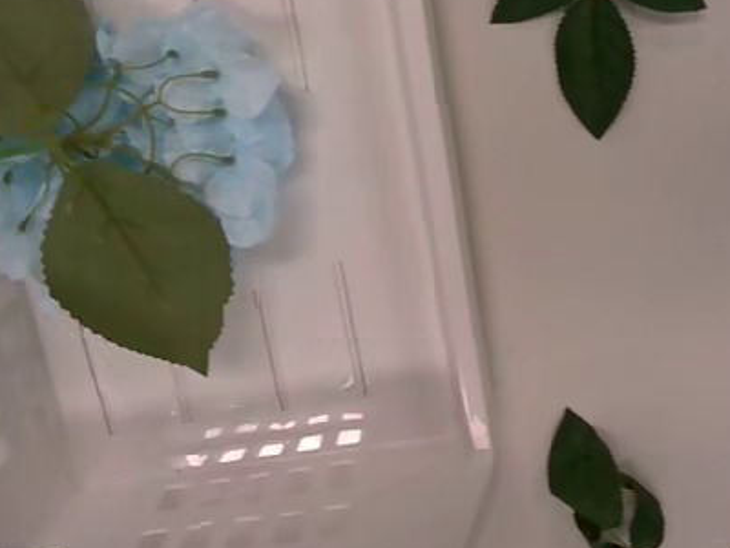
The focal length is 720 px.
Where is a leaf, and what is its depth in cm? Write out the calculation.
Pixel: (141, 263)
Endpoints: (46, 229), (231, 292)
Apparent size = sqrt((231 - 46)^2 + (292 - 229)^2) = 195 px
Real size ≈ 9.1 cm
Depth = focal length * real size / apparent size = 720 * 9.1 / 195 = 33.6 cm
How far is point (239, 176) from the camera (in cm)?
35.5
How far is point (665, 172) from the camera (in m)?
0.41
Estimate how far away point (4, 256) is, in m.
0.34
